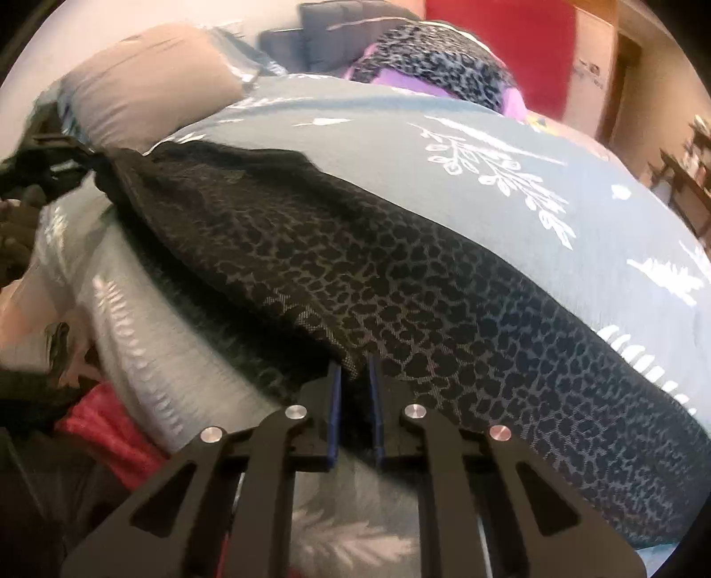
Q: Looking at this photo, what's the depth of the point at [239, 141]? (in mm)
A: 384 millimeters
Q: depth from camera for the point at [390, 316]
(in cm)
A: 14.3 centimeters
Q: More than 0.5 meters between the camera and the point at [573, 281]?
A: no
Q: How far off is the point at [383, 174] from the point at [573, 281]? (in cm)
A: 24.5 centimeters
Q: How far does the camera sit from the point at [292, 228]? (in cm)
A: 18.4 centimeters
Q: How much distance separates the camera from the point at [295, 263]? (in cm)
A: 16.1 centimeters
